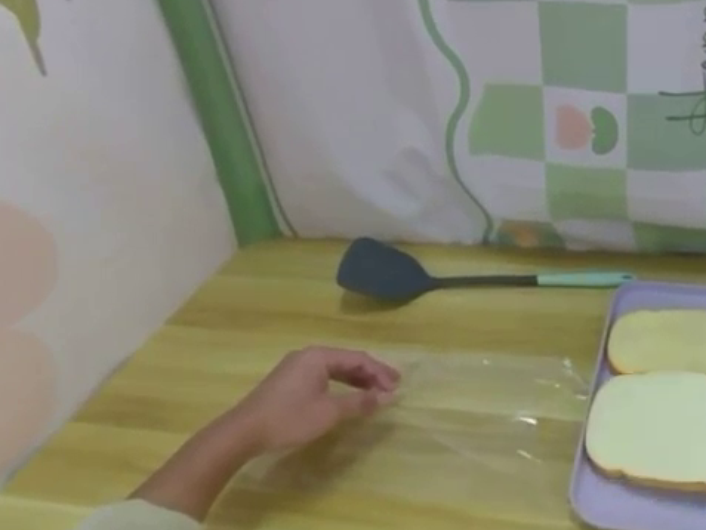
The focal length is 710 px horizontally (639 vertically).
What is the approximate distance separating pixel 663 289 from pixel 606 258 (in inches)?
3.83

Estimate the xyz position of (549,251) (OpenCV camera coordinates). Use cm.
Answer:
(22.2, -1.5, 79.8)

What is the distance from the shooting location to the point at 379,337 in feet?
2.447

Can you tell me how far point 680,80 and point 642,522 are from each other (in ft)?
1.311

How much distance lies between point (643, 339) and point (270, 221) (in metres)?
0.493

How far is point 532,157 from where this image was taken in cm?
69.0

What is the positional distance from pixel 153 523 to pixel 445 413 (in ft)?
0.788

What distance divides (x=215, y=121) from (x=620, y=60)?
1.504 feet

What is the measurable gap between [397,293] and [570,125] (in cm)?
28.4

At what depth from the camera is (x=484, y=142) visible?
0.714 metres

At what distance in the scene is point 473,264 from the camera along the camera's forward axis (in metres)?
0.806

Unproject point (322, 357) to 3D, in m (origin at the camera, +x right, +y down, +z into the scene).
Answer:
(-0.022, 0.080, 0.586)

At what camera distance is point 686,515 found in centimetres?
47.6

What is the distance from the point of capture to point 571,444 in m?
0.554

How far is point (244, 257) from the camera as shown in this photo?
3.040 ft

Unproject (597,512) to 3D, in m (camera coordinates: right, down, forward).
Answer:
(0.174, 0.202, 0.502)

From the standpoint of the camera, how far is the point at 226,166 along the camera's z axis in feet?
2.872

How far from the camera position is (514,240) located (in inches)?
32.51
